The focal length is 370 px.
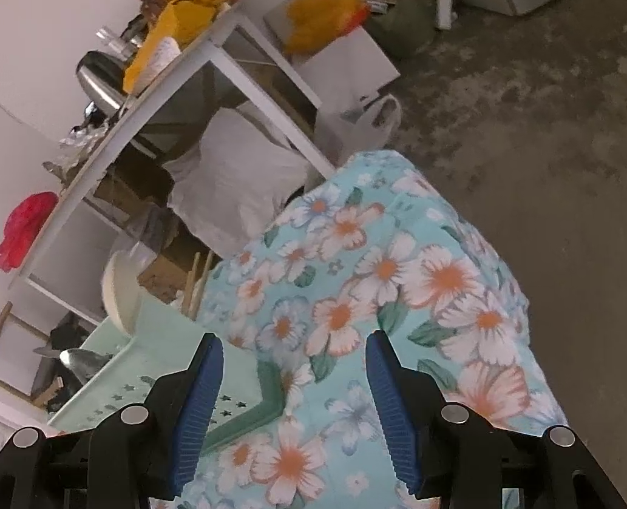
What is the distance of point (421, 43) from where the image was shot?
1485 mm

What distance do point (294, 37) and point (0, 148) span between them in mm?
1893

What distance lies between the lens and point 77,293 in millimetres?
1757

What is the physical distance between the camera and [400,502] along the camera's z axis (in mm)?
182

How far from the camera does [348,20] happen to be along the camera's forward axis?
1.390 metres

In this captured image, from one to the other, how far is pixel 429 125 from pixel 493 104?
0.803 ft

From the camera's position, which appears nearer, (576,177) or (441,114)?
(576,177)

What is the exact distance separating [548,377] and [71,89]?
8.359ft

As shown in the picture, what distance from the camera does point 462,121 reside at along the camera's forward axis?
3.607 feet

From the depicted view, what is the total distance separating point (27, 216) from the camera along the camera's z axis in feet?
3.276

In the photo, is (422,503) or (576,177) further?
(576,177)

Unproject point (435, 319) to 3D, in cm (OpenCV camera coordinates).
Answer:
(8.6, 4.5, 25.0)

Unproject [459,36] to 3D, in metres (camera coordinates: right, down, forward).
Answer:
(0.683, -0.993, 1.406)

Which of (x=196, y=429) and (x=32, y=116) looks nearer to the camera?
(x=196, y=429)

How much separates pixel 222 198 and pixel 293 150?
328mm

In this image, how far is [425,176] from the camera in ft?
3.538

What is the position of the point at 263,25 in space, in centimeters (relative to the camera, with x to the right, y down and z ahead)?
(-25.0, -120.3, 167.9)

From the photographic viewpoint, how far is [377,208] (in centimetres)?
35.7

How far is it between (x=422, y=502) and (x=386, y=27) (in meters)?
1.662

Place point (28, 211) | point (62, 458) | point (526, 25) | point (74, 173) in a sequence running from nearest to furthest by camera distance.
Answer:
point (62, 458), point (74, 173), point (28, 211), point (526, 25)

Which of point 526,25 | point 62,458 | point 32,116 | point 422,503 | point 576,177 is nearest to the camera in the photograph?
point 62,458

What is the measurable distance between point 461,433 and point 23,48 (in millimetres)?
2627

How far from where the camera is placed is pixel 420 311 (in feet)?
0.856
